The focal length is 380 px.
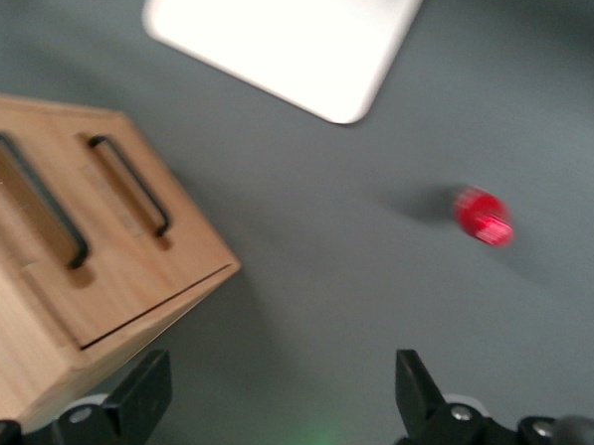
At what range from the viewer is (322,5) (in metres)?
0.532

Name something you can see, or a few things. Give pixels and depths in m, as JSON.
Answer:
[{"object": "tray", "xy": [280, 37], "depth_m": 0.558}]

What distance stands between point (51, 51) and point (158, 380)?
2.500 ft

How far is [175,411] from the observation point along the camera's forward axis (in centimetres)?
77.0

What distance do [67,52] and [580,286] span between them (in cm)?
89.0

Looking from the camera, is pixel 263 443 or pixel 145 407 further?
pixel 263 443

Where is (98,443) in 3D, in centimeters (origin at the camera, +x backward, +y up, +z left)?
(-8.6, -5.0, 4.5)

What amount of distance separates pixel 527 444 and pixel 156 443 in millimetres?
901

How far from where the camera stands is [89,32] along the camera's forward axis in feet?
2.134

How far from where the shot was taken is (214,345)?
0.706 meters

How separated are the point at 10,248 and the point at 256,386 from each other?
47.8cm

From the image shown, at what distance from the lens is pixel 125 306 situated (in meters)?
0.422

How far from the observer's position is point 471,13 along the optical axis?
1.581ft

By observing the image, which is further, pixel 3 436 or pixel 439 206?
pixel 439 206

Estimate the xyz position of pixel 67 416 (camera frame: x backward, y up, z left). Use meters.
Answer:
(-0.099, -0.050, 0.059)

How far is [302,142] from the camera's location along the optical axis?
58.1 centimetres

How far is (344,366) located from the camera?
2.088 feet
